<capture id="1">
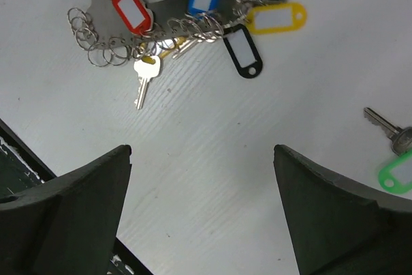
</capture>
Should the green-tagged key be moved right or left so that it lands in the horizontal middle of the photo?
left
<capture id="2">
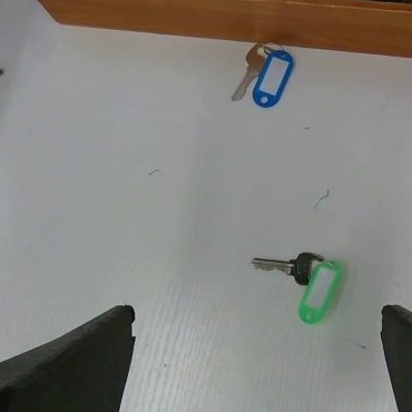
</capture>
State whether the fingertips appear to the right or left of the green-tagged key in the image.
left
